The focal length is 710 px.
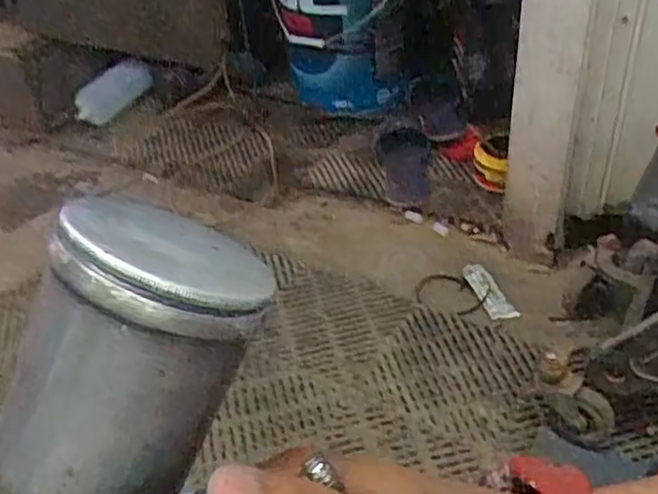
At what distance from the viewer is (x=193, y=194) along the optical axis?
1.341 m

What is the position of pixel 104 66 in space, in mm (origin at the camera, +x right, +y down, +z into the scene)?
(-457, -366, 1454)

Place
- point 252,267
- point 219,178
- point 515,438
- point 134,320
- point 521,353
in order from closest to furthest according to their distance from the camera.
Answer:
1. point 134,320
2. point 515,438
3. point 521,353
4. point 252,267
5. point 219,178

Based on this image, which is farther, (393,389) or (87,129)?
(87,129)

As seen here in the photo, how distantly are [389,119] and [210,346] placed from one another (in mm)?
1223

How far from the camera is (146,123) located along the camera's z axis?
4.826 feet

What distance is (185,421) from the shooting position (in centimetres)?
24.2

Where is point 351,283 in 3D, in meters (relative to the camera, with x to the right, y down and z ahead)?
(0.036, 0.058, 1.115)

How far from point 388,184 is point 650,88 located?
54.6cm

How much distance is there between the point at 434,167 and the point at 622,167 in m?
0.398

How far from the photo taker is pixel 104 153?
1.509 m

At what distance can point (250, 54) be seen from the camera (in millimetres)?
1459

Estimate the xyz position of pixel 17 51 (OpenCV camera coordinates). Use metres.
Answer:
(-0.641, -0.400, 1.470)

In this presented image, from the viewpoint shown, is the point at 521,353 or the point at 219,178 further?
the point at 219,178

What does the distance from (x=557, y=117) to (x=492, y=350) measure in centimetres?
32.8

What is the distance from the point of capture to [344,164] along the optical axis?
133.3 centimetres

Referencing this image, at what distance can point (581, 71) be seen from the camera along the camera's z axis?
2.870 ft

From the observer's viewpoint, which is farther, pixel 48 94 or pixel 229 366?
pixel 48 94

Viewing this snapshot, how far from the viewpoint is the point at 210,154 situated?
1.447 meters

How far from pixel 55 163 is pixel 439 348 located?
0.947 meters

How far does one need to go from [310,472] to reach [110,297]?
9.0 centimetres

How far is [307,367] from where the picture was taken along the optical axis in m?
0.984

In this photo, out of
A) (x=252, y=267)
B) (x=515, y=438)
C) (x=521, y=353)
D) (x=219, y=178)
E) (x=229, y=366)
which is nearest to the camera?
(x=229, y=366)
